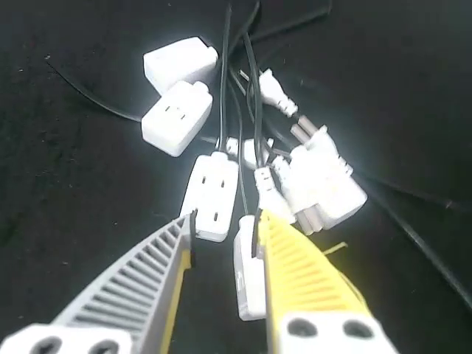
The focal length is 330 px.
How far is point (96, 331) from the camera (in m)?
0.07
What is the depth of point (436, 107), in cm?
29.4
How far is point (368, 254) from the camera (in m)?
0.22
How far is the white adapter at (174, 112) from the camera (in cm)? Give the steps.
Real size ≈ 3.3 cm
Edge pixels: (158, 100), (198, 130)
Size in pixels = sqrt((198 - 158)^2 + (130 - 100)^2) = 50 px
Distance = focal length * real size / size in pixels = 330 * 3.3 / 50 = 21.8 cm
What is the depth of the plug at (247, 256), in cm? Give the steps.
Real size ≈ 5.8 cm
Edge pixels: (244, 216), (253, 319)
Size in pixels = sqrt((253 - 244)^2 + (319 - 216)^2) = 103 px
Distance = focal length * real size / size in pixels = 330 * 5.8 / 103 = 18.6 cm
